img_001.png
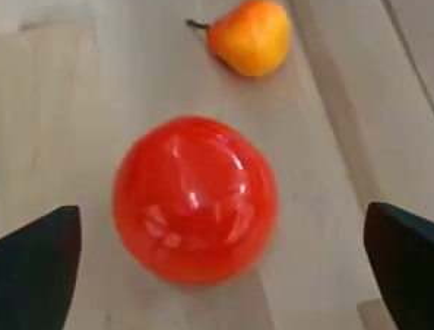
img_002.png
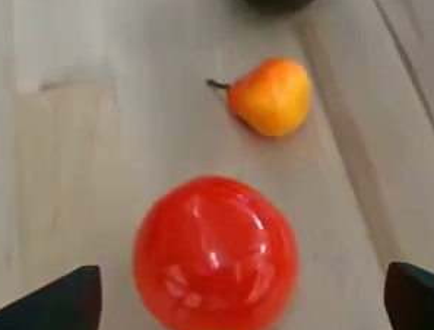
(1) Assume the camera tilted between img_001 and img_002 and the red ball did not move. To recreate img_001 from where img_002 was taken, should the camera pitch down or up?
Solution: down
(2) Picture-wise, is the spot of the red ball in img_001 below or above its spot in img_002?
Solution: above
